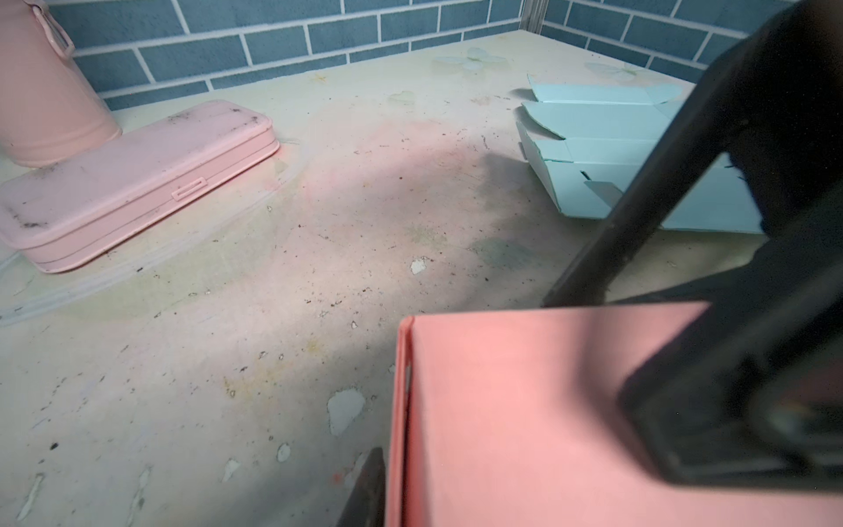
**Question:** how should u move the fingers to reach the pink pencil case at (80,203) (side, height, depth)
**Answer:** Left: 8.8 in; up: 1.8 in; forward: 5.8 in.

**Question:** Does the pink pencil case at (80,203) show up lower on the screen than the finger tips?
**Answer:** No.

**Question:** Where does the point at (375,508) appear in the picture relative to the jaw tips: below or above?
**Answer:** Below.

